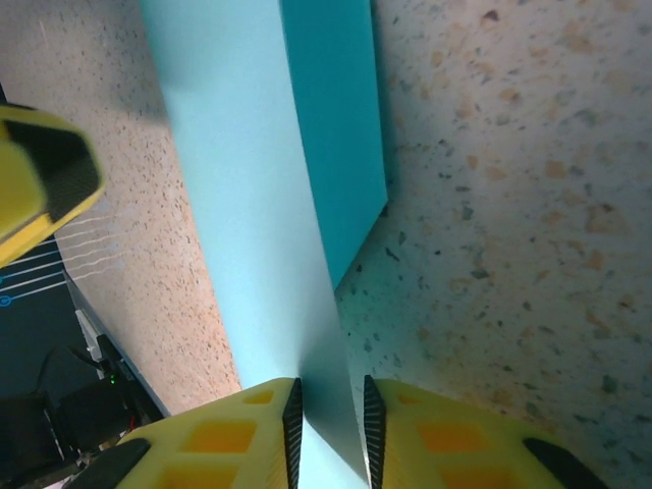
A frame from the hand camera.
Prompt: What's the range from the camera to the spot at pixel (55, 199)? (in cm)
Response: Roughly 10.6 centimeters from the viewpoint.

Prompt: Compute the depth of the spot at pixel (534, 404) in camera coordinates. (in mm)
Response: I'd say 74 millimeters.

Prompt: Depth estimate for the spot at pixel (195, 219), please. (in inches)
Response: Looks like 6.4 inches.

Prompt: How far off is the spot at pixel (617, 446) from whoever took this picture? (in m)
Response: Around 0.065 meters.

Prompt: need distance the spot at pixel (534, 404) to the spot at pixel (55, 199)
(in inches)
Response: About 4.9 inches apart.

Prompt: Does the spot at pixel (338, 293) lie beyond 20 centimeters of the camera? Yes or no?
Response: No.

